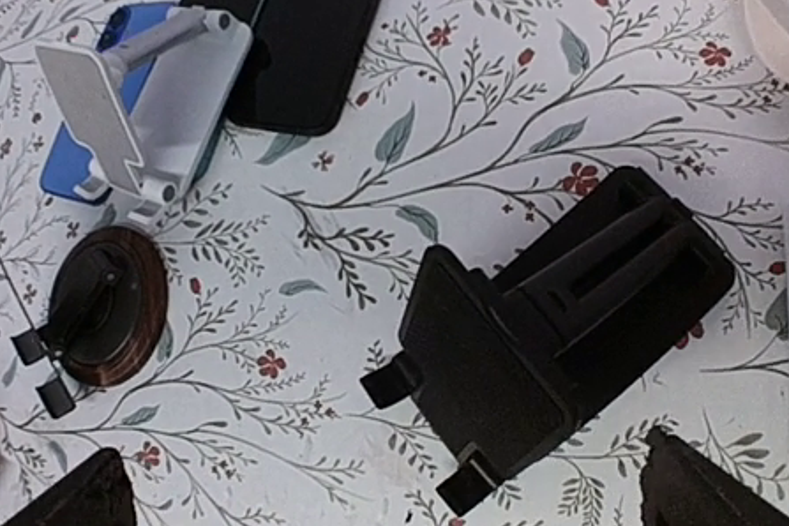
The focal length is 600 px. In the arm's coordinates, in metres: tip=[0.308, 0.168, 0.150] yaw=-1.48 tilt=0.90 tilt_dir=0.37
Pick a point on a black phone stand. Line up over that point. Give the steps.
Black phone stand: pixel (509, 360)
Spot straight below the gripper: (490, 450)
Offset right in the image ~ 0.012 m
Offset up in the image ~ 0.026 m
Image right, in the arm's axes = (cos(yaw), sin(yaw)) = (cos(-1.48), sin(-1.48)) = (0.091, -0.996)
Image up, in the arm's axes = (-sin(yaw), cos(yaw)) = (0.996, 0.091)
Move = offset right * image right + offset up * image up = 0.012 * (0.091, -0.996) + 0.026 * (0.996, 0.091) = (0.027, -0.010) m
New position = tip + move = (0.308, 0.168) + (0.027, -0.010) = (0.335, 0.158) m
Length of the move = sqrt(0.027**2 + (-0.010)**2) = 0.029 m
Lined up to begin with (within 0.02 m)? 0.029 >= 0.02, so no
